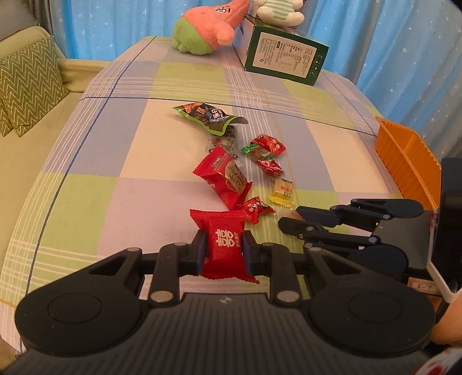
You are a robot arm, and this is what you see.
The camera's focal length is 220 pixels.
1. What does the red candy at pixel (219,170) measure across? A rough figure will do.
35 mm
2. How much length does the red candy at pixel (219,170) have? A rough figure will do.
63 mm
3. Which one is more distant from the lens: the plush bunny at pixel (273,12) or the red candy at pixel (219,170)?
the plush bunny
